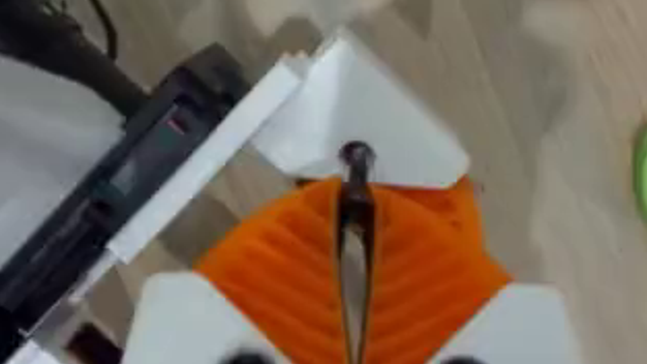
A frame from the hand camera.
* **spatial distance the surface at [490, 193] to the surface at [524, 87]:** 5.8cm
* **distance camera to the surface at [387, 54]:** 37.8cm
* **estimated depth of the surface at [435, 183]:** 22.4cm
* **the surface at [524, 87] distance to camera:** 37.5cm
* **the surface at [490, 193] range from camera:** 39.4cm
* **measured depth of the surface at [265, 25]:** 38.2cm
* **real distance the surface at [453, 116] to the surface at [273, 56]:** 9.7cm
